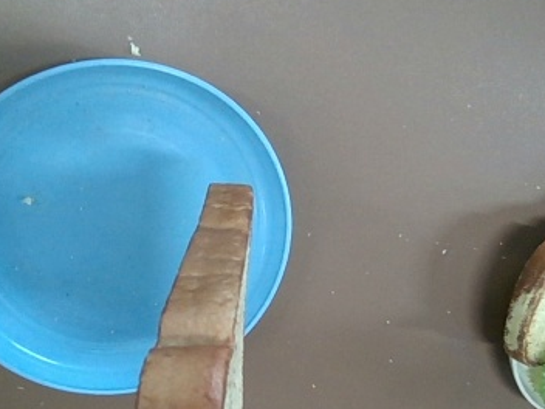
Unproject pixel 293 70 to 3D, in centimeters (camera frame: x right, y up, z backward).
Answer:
(1.1, 7.7, -35.0)

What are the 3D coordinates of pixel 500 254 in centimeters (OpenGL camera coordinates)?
(16.5, -3.7, -44.8)

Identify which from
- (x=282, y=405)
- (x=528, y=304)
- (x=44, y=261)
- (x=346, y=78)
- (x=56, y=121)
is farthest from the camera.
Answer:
(x=282, y=405)

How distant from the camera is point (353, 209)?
15.55 inches

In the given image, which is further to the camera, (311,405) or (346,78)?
(311,405)

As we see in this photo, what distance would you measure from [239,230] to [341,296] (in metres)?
0.24

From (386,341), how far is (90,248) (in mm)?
227

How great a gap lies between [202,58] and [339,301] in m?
0.19

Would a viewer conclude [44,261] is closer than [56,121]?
No

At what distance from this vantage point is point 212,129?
13.07 inches

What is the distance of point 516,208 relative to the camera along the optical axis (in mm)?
438

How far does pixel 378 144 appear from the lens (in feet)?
1.26

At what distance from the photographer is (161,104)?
32.0cm

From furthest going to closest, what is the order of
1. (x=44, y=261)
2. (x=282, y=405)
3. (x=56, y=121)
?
(x=282, y=405) → (x=44, y=261) → (x=56, y=121)

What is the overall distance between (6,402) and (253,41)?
26.6 centimetres

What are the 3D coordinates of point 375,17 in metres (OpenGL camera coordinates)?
(0.058, 0.107, -0.356)

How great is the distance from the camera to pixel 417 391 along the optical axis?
0.47m

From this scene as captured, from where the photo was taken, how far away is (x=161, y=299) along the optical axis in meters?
0.36

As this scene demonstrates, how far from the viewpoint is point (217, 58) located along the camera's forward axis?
33.4 centimetres

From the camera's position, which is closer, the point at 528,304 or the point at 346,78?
the point at 346,78

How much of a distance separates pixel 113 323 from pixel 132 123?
0.12 meters

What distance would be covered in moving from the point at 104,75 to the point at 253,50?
0.09m

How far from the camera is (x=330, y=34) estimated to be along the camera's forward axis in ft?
1.15
